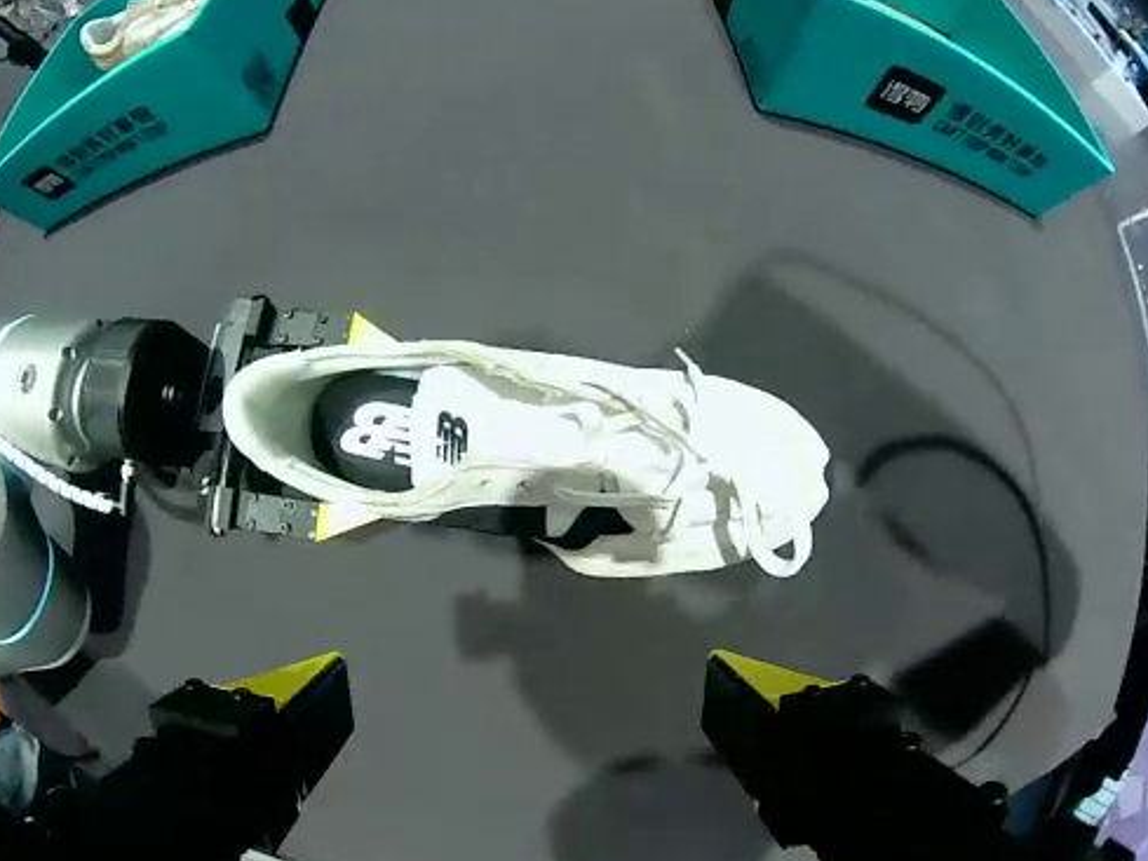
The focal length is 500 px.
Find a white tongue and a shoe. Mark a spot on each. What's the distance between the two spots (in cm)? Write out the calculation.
White tongue: pixel (473, 418), depth ≈ 19.2 cm
Shoe: pixel (707, 460), depth ≈ 20.9 cm
Offset in the image plane ≈ 10.2 cm
Depth offset = 20.9 - 19.2 = 1.7 cm
Distance = √(offset in the image plane² + depth offset²) = √(10.2² + 1.7²) = 10.3 cm
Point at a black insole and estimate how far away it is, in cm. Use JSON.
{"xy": [362, 411], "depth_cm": 24.7}
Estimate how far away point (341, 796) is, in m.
0.29
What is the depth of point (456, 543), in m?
0.29
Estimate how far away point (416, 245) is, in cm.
29.1
